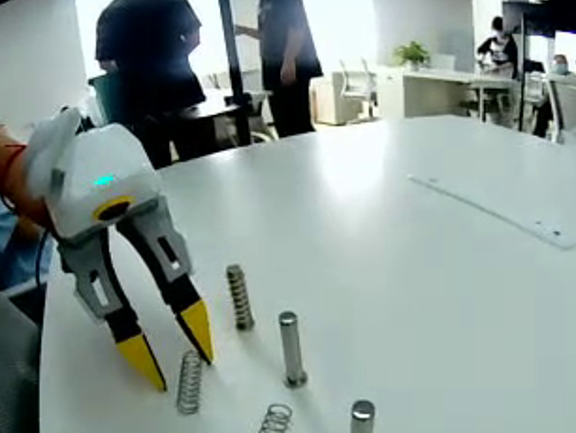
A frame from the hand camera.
Quick check: how far is the surface at (x=383, y=0) from the surface at (x=170, y=238) in cm?
Answer:
Roughly 551.9 cm.
For this image, determine the depth of the surface at (x=383, y=0). Measure in cm.
Answer:
The camera is 473.5 cm from the surface at (x=383, y=0).
What's the camera-distance offset of the surface at (x=448, y=200) beyond the surface at (x=81, y=288) in cm?
Answer:
The surface at (x=448, y=200) is 30.1 cm farther back.
